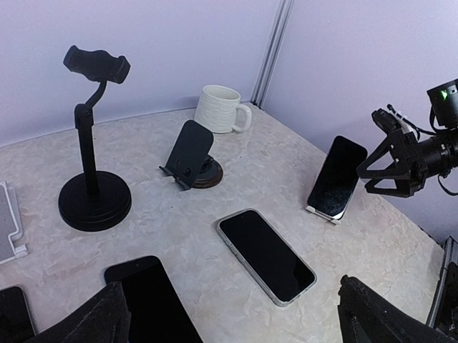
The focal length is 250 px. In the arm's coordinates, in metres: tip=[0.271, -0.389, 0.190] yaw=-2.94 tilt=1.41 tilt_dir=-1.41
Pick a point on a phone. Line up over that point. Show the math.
Phone: at (282, 274)
Going straight down, the gripper lands: below the image
Error right in the image ≈ 0.110 m
Error up in the image ≈ 0.122 m
Image right, in the arm's axes = (cos(yaw), sin(yaw)) = (cos(-2.94), sin(-2.94)) = (-0.980, -0.200)
Image up, in the arm's axes = (-sin(yaw), cos(yaw)) = (0.200, -0.980)
Move = error right * image right + error up * image up = 0.110 * (-0.980, -0.200) + 0.122 * (0.200, -0.980) = (-0.083, -0.142) m
New position = tip + move = (0.271, -0.389) + (-0.083, -0.142) = (0.188, -0.531) m
Distance to move = sqrt((-0.083)^2 + (-0.142)^2) = 0.164 m
Lined up before the move (within 0.02 m)? 0.164 >= 0.02, so no
